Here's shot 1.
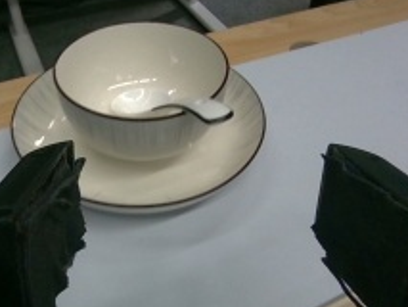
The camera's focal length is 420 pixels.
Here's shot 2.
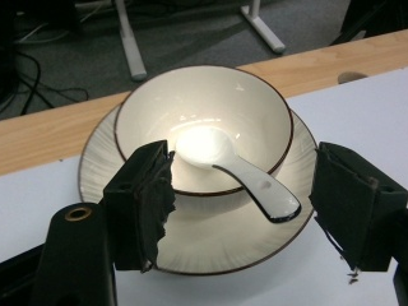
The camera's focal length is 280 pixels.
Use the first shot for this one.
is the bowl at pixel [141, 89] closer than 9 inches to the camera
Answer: no
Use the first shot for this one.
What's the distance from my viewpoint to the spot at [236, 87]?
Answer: 13.1 inches
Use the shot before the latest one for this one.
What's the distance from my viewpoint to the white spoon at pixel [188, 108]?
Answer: 8.8 inches
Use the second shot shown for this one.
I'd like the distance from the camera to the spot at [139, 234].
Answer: 2.9 inches
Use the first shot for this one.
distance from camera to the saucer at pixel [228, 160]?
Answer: 11.4 inches
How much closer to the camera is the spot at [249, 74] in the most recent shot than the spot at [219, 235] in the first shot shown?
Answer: 2.4 inches
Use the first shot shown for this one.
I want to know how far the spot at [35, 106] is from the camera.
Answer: 11.8 inches
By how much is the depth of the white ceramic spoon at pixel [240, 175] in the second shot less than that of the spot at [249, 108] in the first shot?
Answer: 6.7 inches
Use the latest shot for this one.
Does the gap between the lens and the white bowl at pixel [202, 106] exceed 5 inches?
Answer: yes
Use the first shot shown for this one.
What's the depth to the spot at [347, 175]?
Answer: 3.6 inches
